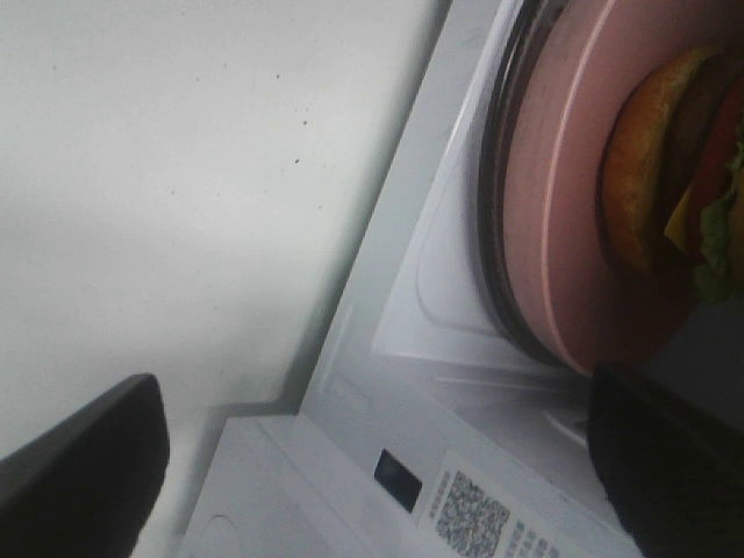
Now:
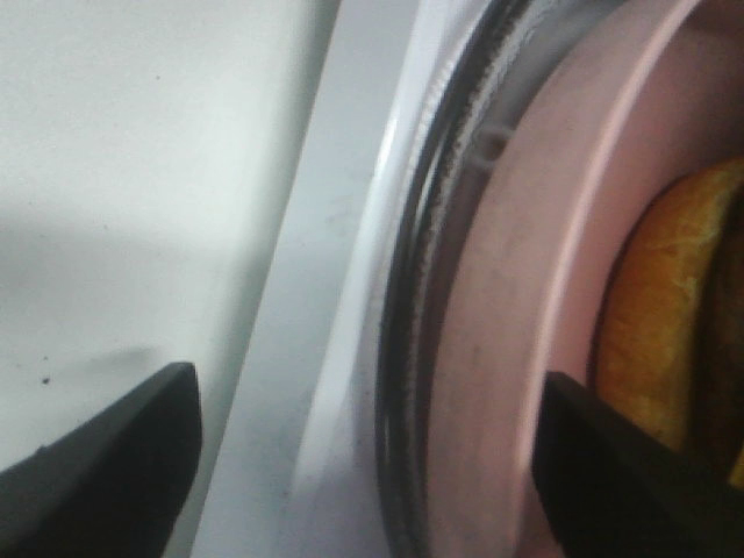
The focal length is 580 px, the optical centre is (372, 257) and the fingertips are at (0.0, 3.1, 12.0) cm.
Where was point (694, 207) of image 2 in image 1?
[676, 67]
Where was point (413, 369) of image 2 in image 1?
[504, 122]
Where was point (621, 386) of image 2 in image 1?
[616, 170]
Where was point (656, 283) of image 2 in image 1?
[646, 108]
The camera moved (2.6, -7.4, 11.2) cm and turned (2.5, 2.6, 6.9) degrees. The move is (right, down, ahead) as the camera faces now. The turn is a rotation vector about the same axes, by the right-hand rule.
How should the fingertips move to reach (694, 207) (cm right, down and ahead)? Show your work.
Same point in image 1: (676, 67)
Lens distortion: small
Without the rotation = (676, 67) rotated by (-2.5, -2.6, -6.9) degrees = (617, 66)
Disparity in y = 66 - 207 = -141 px
Pixels from centre = 66 - 257 = -191 px
Depth = (focal length * move down - pixels from centre * move ahead) / disparity = (580 * (-7.4) - (-191) * 11.2) / (-141) = (-4292 - (-2139.2)) / (-141) = -2152.8 / (-141) = 15.3 cm
Right of the camera = (x - centre x) * depth / focal length = (694 - 372) * 15.3 / 580 = 8.5 cm
Down from the camera = (y - centre y) * depth / focal length = (207 - 257) * 15.3 / 580 = -1.3 cm
Offset = (right, down, depth) - fingertips = (8.5, -1.3, 15.3) - (0.0, 3.1, 12.0) = (8.5, -4.4, 3.3) cm
Between the fingers? no
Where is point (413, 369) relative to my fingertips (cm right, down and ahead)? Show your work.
Same point in image 1: (504, 122)
Lens distortion: small
Without the rotation = (504, 122) rotated by (-2.5, -2.6, -6.9) degrees = (460, 136)
Disparity in y = 136 - 369 = -233 px
Pixels from centre = 136 - 257 = -121 px
Depth = (focal length * move down - pixels from centre * move ahead) / disparity = (580 * (-7.4) - (-121) * 11.2) / (-233) = (-4292 - (-1355.2)) / (-233) = -2936.8 / (-233) = 12.6 cm
Right of the camera = (x - centre x) * depth / focal length = (413 - 372) * 12.6 / 580 = 0.9 cm
Down from the camera = (y - centre y) * depth / focal length = (369 - 257) * 12.6 / 580 = 2.4 cm
Offset = (right, down, depth) - fingertips = (0.9, 2.4, 12.6) - (0.0, 3.1, 12.0) = (0.9, -0.7, 0.6) cm
Between the fingers? maybe
